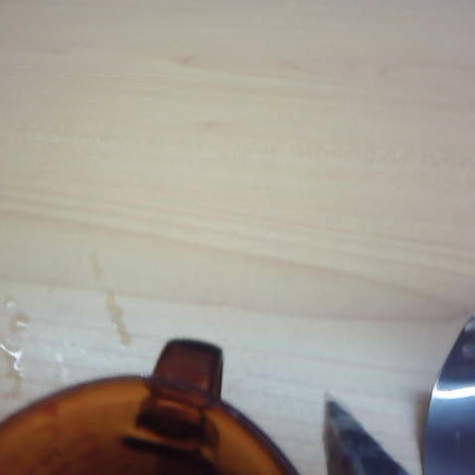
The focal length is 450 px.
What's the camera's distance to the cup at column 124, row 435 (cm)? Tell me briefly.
Roughly 8.0 cm from the viewpoint.

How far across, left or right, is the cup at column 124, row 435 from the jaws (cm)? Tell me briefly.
0.2 cm to the left.

